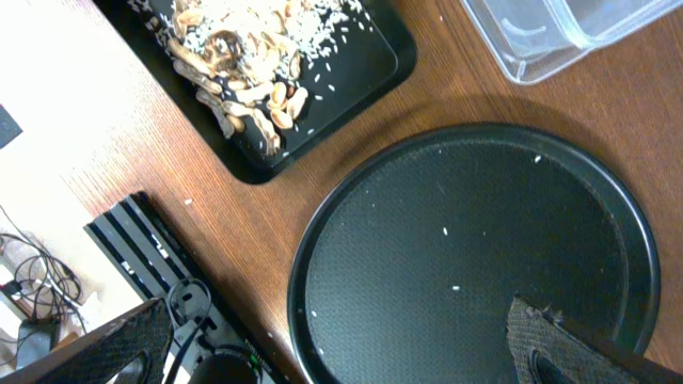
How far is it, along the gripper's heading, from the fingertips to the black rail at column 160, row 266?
8.1 in

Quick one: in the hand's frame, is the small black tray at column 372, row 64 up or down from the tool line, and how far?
Up by 1.5 in

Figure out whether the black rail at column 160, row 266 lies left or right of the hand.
Left

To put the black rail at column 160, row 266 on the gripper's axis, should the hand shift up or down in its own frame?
Down

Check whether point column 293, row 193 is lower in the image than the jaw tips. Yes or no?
No

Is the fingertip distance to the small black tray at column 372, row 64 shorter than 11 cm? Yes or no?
No

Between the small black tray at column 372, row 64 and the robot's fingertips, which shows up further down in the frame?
The robot's fingertips

